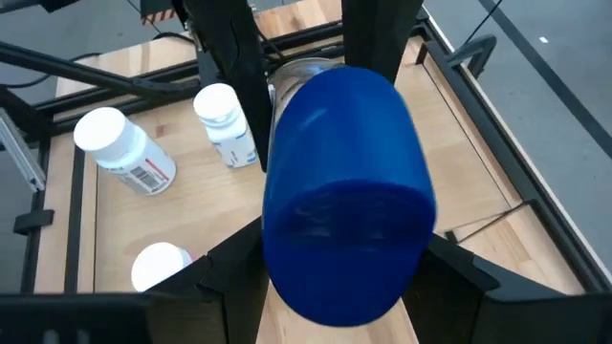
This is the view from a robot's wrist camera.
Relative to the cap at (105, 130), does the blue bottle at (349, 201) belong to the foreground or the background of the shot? the foreground
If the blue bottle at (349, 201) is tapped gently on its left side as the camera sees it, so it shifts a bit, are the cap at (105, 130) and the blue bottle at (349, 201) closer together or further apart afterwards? further apart
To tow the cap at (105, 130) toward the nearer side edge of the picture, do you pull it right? no
